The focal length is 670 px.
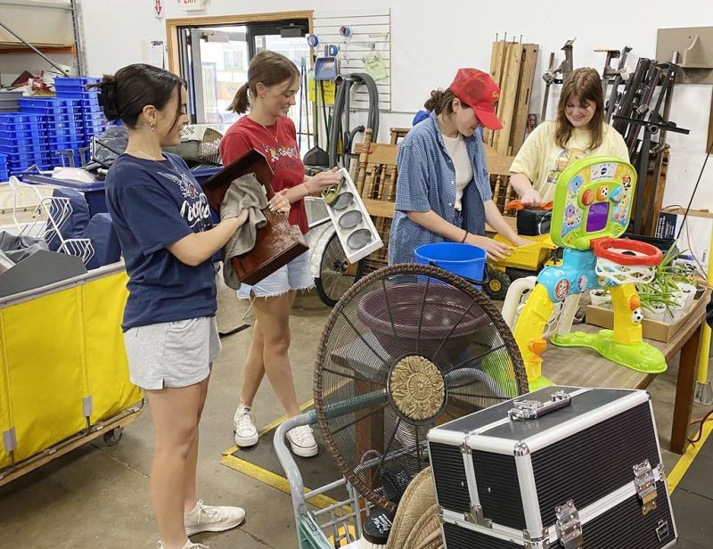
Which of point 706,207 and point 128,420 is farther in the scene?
point 706,207

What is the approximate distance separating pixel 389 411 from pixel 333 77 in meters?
4.65

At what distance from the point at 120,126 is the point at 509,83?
10.6 ft

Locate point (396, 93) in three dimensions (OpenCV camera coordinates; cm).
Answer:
(33, -151, 557)

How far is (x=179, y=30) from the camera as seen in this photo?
6957mm

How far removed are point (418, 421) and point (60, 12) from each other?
7699 millimetres

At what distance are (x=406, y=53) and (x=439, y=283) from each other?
431cm

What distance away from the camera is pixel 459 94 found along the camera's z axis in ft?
7.43

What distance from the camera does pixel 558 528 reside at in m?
1.02

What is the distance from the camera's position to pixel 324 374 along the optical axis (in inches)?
56.6

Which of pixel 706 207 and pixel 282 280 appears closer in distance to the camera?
pixel 282 280

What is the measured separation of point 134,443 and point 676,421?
2.46 metres

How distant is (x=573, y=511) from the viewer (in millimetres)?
1049

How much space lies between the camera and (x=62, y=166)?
20.1 ft

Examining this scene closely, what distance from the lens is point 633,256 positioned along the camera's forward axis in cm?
189

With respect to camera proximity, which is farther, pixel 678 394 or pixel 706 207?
pixel 706 207

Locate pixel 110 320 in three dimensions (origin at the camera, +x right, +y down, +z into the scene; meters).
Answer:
(-1.03, 0.19, 2.80)

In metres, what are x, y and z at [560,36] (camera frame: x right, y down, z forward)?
(1.42, -1.66, 4.68)

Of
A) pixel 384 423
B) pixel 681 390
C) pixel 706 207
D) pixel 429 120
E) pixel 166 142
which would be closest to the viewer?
pixel 384 423

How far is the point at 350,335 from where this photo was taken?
1468 mm

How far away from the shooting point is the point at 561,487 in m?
1.05

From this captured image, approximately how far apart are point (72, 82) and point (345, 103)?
2.75 metres

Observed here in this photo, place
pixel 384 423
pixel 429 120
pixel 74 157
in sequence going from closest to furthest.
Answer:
pixel 384 423, pixel 429 120, pixel 74 157
